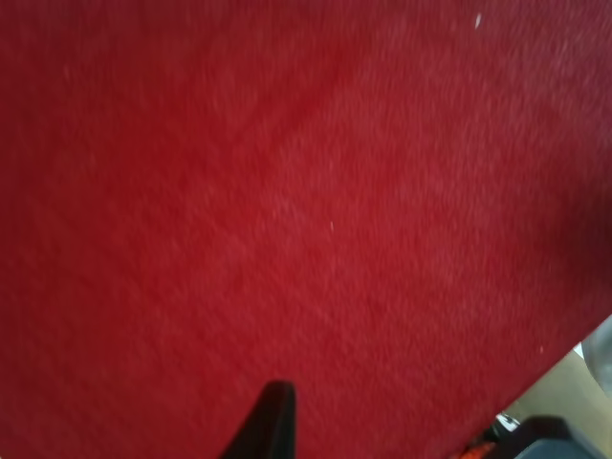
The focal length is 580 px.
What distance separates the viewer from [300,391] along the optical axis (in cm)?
29.0

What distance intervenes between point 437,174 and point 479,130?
0.026m

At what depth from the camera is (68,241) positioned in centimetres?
29.8

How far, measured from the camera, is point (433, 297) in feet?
0.895

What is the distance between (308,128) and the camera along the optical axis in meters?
0.271

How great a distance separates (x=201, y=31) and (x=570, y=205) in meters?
0.185

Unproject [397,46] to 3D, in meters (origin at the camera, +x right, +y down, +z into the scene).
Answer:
(0.038, -0.083, 0.260)

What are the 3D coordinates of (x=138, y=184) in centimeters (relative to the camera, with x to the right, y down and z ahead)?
(-8.6, -2.4, 28.8)

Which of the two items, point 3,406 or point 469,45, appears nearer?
point 469,45

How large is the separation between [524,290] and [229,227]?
14.1cm

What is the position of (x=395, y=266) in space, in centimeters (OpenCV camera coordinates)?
(3.9, 1.6, 27.3)

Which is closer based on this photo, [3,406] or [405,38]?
[405,38]

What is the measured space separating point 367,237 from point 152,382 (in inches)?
5.32

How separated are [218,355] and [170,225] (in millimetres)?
70

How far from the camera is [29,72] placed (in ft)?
0.952

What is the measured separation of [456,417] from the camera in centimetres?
28.0

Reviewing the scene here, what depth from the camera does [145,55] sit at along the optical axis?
279 millimetres

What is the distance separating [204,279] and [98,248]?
0.057 metres

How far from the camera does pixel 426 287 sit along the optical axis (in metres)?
0.272

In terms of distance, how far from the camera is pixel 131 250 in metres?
0.293
